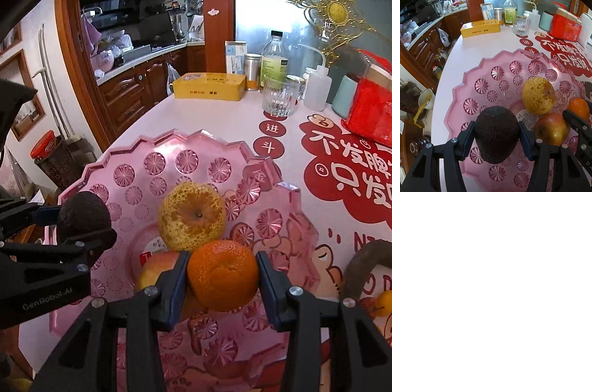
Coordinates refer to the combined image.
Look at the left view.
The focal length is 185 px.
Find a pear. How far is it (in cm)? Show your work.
Pixel: (191, 215)
Opposite edges: (158, 216), (225, 216)
Size in pixels = 225 − 158 = 67 px
Real size ≈ 6.2 cm
Depth = focal length × real size ÷ size in pixels = 185 × 6.2 ÷ 67 = 17.1 cm
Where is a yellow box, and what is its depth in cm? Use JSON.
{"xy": [208, 86], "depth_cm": 38.9}
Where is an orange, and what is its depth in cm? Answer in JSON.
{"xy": [224, 274], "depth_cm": 9.1}
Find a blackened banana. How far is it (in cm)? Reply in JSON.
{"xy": [370, 260], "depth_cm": 16.1}
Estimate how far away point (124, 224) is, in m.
0.207
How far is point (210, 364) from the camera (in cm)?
10.0
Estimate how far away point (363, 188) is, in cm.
25.3
